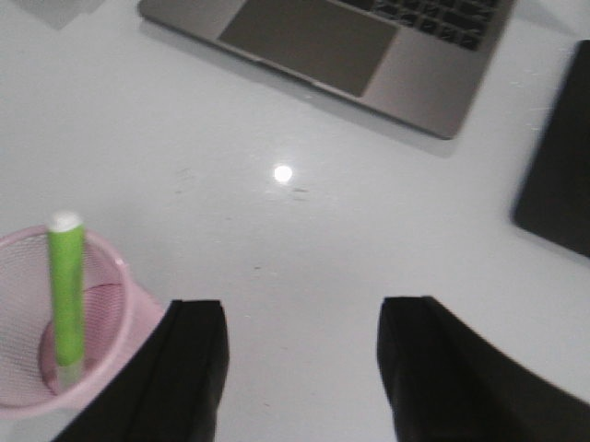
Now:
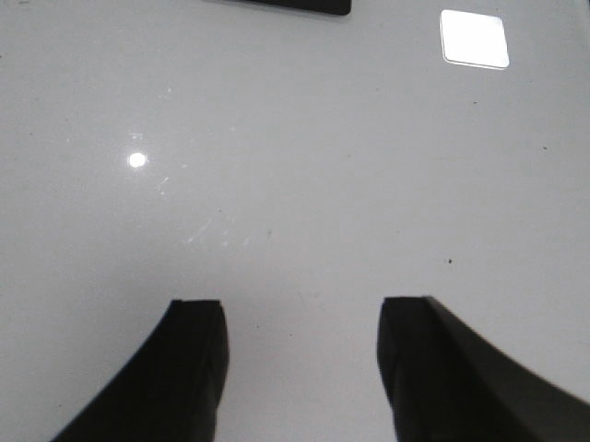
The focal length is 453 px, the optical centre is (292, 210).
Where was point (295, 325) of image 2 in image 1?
out of view
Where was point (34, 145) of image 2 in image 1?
[276, 422]
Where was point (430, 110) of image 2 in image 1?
out of view
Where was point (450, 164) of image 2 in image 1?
out of view
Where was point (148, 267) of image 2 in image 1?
out of view
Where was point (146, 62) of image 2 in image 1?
hidden
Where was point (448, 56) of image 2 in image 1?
out of view
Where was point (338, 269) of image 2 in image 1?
out of view
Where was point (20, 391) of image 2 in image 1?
out of view
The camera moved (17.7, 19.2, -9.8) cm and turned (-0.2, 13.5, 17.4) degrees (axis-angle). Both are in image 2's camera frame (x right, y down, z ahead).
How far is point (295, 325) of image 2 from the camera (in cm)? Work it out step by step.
In image 1: out of view, so can't triangulate
Depth ≈ 33.9 cm
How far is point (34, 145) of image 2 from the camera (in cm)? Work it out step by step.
In image 1: (276, 422)
Lens distortion: small
With the camera's turn undone = (276, 422) rotated by (0.2, -13.5, -17.4) degrees = (235, 435)
Shift in y = 435 - 145 = 290 px
Pixels from centre = 435 - 210 = 225 px
Depth = (focal length * move down - pixels from centre * move ahead) / shift = (453 * 19.2 - 225 * (-9.8)) / 290 = (8697.6 - (-2205)) / 290 = 10902.6 / 290 = 37.6 cm
